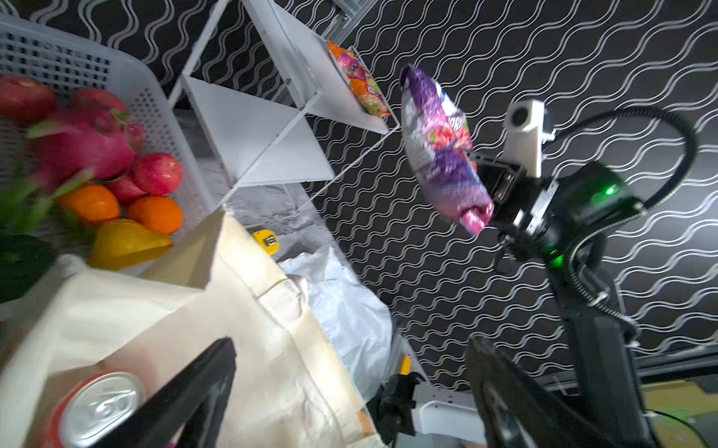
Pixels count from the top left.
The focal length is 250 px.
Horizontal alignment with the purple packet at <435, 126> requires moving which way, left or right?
I'm going with right.
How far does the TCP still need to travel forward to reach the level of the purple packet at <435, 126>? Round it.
14 centimeters more.
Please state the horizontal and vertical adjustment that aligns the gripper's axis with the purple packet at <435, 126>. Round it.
Shift 7 centimeters right and 5 centimeters up.
